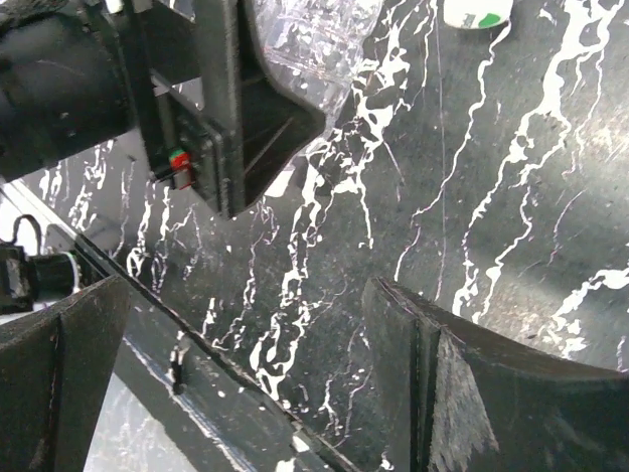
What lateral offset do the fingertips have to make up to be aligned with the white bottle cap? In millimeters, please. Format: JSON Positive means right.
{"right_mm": 116}
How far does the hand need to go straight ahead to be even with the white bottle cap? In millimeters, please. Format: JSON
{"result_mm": 144}
